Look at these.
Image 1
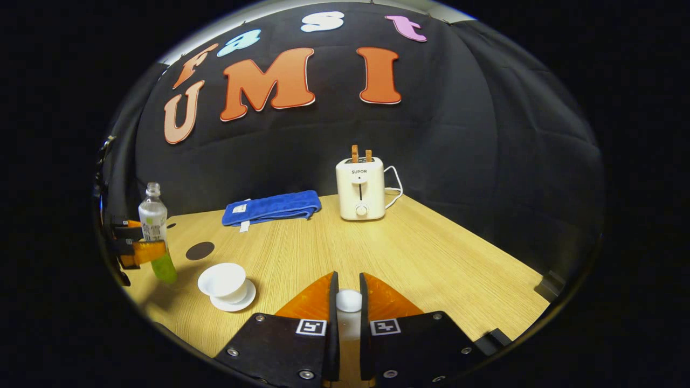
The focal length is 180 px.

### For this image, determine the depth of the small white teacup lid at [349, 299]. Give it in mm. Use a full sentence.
Measured from the camera, the small white teacup lid at [349, 299] is 111 mm away.

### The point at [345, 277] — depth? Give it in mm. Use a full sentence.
From the lens, the point at [345, 277] is about 263 mm away.

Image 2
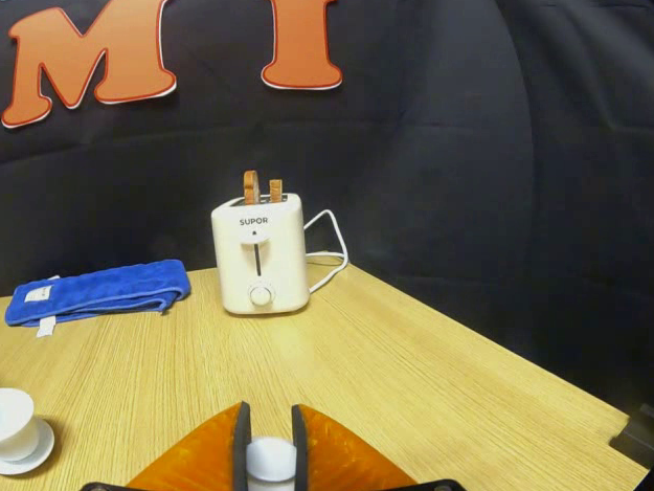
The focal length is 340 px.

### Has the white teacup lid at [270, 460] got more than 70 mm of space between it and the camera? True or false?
true

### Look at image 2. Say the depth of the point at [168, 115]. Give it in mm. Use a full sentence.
Measured from the camera, the point at [168, 115] is 561 mm away.

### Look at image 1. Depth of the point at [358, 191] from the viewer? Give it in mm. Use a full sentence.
The distance between the lens and the point at [358, 191] is 456 mm.

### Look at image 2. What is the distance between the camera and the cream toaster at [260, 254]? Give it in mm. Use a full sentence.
The camera sees the cream toaster at [260, 254] at a depth of 454 mm.

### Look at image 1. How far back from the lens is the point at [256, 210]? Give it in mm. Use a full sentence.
From the lens, the point at [256, 210] is about 569 mm away.

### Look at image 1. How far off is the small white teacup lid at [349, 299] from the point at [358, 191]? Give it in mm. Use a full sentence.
The distance from the point at [358, 191] to the small white teacup lid at [349, 299] is 363 mm.

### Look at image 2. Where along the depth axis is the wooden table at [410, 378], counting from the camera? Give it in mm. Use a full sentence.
The wooden table at [410, 378] appears at a camera distance of 304 mm.

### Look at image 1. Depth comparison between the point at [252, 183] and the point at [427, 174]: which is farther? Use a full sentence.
Given the point at [252, 183] and the point at [427, 174], the farther one from the lens is the point at [427, 174].

